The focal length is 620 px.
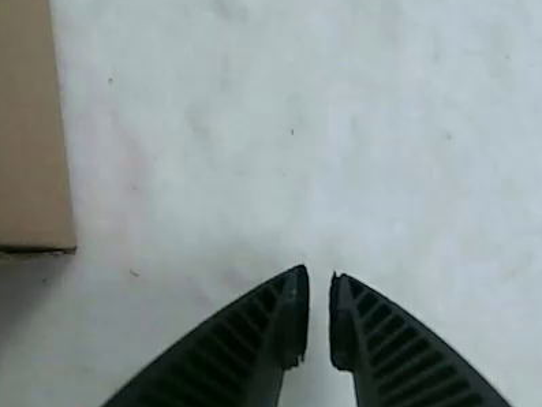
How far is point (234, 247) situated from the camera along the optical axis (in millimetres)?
159

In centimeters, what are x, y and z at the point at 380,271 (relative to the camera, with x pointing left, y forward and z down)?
(-2.8, 15.7, 1.7)

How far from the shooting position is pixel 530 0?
15.8cm

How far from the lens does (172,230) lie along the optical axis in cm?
16.0

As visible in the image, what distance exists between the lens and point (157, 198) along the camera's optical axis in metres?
0.161

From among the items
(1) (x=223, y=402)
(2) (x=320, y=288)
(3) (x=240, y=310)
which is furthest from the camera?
(2) (x=320, y=288)

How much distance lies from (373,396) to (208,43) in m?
0.104

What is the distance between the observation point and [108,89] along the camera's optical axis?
165mm

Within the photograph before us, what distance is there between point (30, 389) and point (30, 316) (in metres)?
0.018

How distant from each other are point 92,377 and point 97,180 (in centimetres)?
4.9

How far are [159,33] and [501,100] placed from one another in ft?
0.296

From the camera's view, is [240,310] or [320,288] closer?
[240,310]

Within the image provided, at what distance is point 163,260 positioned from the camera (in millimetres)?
160

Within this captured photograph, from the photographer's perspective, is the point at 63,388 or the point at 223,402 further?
the point at 63,388

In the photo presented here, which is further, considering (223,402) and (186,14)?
(186,14)

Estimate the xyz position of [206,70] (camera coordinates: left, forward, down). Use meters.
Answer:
(0.016, 0.164, -0.034)

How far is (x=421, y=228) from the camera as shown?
157 mm

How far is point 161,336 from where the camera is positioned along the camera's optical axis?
6.25 inches

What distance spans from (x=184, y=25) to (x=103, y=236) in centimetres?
5.8

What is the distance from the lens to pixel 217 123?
16.2 cm

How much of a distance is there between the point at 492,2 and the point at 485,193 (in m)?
0.050

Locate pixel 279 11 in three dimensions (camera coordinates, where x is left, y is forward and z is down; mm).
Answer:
(-2, 163, -50)

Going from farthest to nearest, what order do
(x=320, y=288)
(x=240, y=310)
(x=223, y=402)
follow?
(x=320, y=288), (x=240, y=310), (x=223, y=402)
